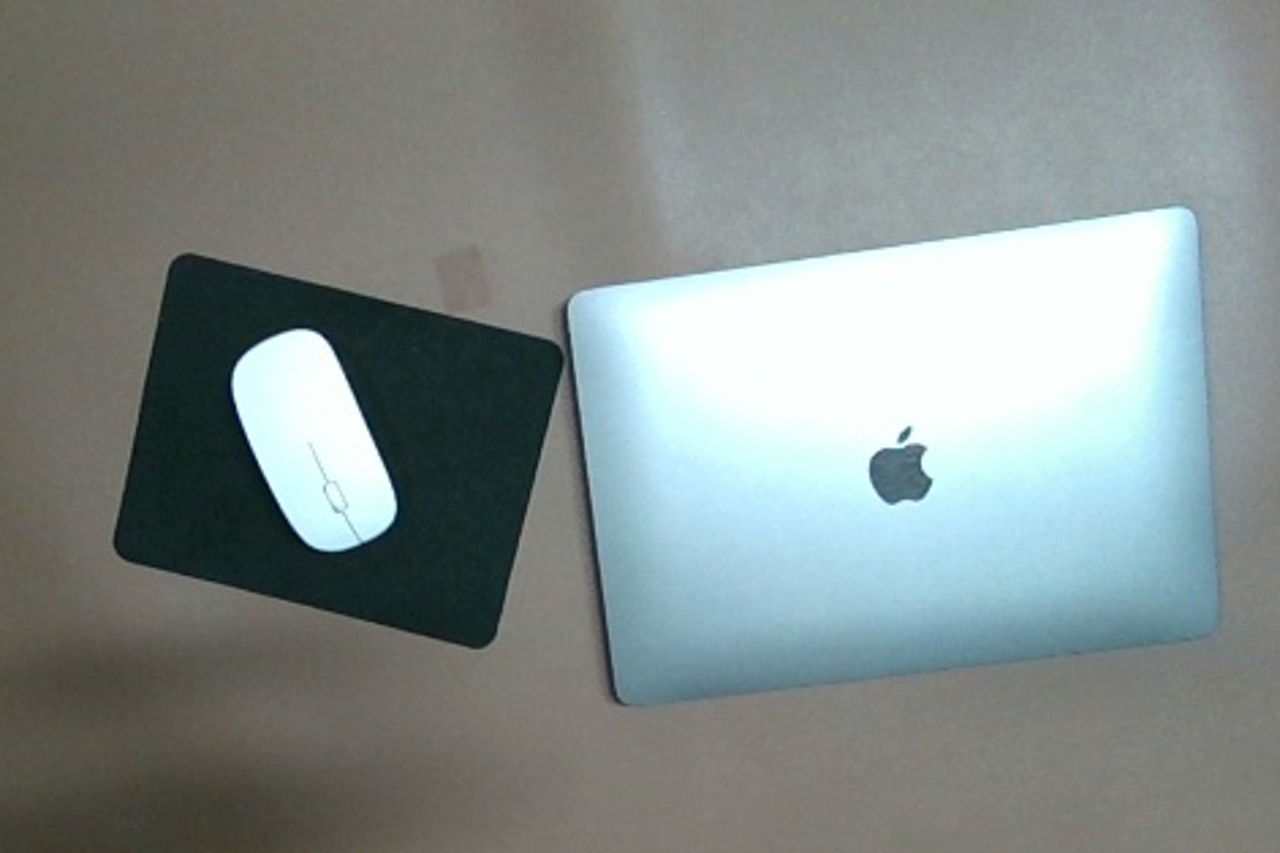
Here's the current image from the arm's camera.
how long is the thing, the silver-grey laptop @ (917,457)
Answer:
It measures roughly 30.1cm.
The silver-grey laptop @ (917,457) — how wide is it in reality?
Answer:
Approximately 20.9cm.
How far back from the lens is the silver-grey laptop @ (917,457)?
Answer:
Estimated at 51.7cm.
